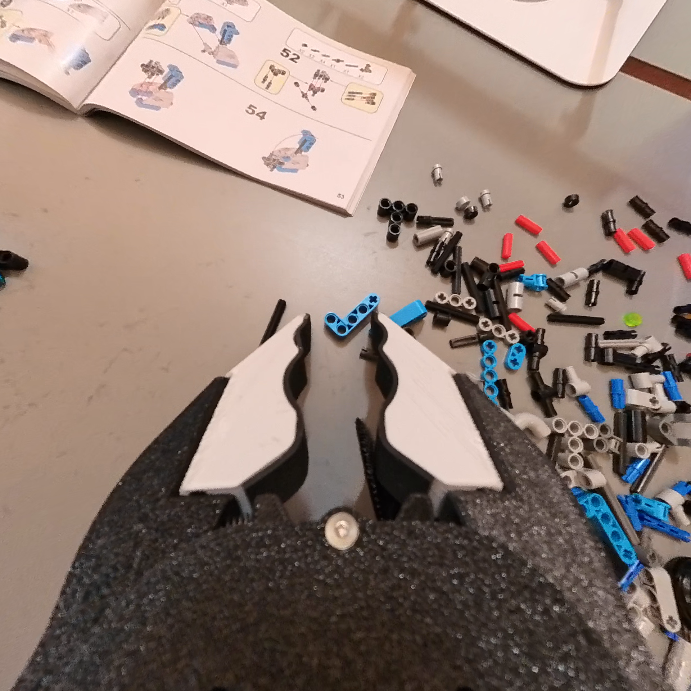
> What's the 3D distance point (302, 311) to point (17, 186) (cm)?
18.3 cm.
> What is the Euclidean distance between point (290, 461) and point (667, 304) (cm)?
23.8 cm.
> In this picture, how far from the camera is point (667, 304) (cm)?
17.4 cm.
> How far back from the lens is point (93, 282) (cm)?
15.9 cm.
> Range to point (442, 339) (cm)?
16.3 cm.
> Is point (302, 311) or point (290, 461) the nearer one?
Point (290, 461).
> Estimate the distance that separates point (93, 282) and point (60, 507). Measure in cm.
11.2 cm.
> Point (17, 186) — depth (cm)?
16.9 cm.
